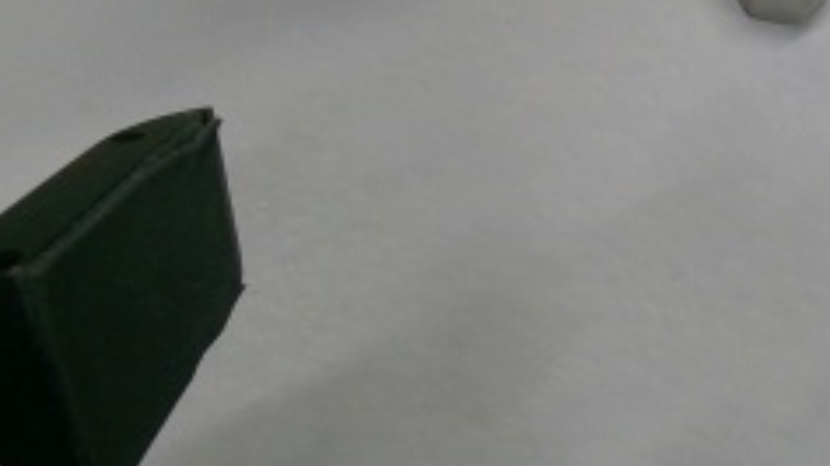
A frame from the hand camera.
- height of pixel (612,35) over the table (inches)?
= 0.0
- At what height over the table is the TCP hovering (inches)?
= 1.7
